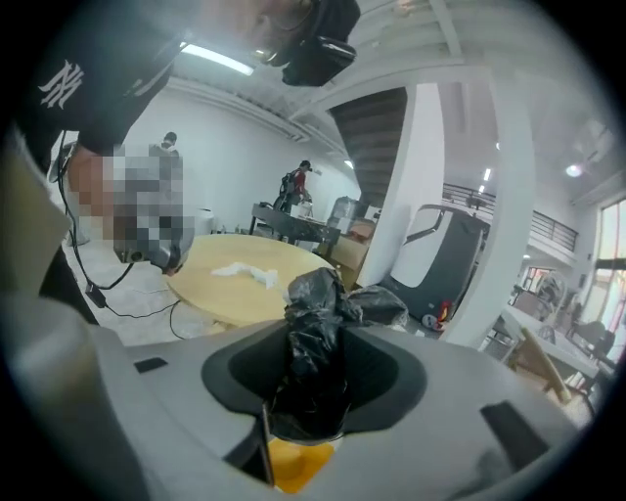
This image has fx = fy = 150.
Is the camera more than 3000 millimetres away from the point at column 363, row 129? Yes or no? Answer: No.
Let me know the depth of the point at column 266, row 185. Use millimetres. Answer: 3037
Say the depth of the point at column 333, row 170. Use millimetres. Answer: 3965
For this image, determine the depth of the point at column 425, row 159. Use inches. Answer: 54.5
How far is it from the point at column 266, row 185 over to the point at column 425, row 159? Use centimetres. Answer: 292.1
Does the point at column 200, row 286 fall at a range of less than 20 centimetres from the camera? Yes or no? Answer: No.
